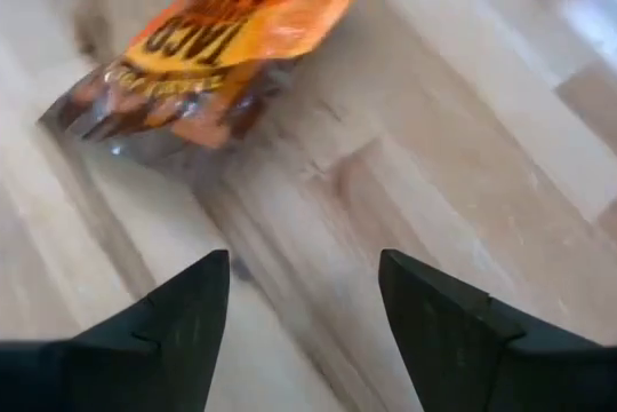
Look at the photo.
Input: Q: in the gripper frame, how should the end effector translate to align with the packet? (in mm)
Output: 37 left, 51 up
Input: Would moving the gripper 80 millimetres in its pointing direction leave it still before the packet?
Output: No.
